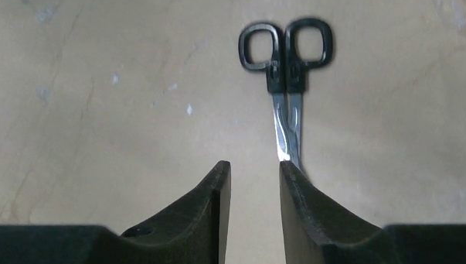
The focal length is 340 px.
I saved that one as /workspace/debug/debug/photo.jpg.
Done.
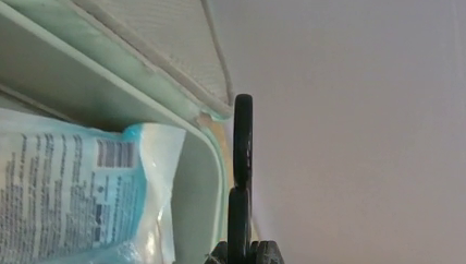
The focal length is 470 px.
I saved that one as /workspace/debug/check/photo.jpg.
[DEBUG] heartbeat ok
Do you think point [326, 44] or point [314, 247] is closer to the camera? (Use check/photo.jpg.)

Point [326, 44].

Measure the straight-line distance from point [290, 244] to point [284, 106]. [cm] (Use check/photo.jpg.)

About 17.6cm apart.

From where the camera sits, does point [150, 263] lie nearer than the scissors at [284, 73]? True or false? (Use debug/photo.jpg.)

true

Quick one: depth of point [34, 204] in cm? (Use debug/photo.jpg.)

Point [34, 204] sits about 35.3cm away.

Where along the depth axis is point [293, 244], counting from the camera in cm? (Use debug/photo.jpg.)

Looks like 9.3cm.

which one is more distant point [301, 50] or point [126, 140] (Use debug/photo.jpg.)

Point [126, 140] is farther.

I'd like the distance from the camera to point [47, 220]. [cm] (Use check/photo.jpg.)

Maybe 25.0cm.

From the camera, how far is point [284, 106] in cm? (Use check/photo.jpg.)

I'd say 48.6cm.

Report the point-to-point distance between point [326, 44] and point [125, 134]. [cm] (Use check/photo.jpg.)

approx 23.1cm

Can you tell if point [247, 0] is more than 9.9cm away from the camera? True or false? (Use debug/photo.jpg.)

true

